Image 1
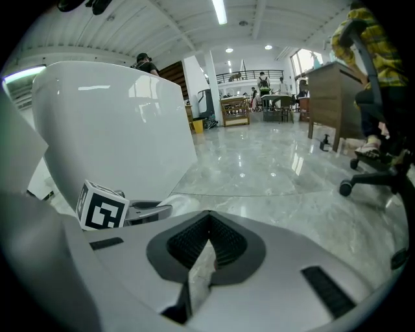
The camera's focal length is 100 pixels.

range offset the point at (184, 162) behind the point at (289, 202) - 0.327 meters
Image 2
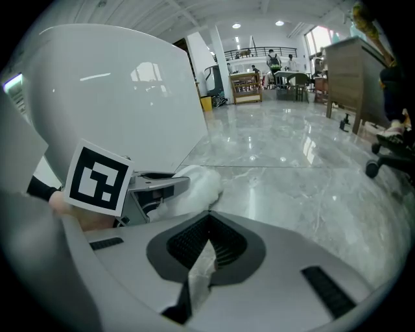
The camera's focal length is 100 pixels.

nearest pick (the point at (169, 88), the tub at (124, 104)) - the tub at (124, 104)
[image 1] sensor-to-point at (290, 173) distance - 0.413 meters
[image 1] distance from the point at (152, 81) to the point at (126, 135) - 0.292 meters
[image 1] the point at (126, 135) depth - 0.257 meters
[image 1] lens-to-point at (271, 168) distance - 0.490 meters
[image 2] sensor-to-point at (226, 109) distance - 1.533 meters
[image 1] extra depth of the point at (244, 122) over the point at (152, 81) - 2.027 meters
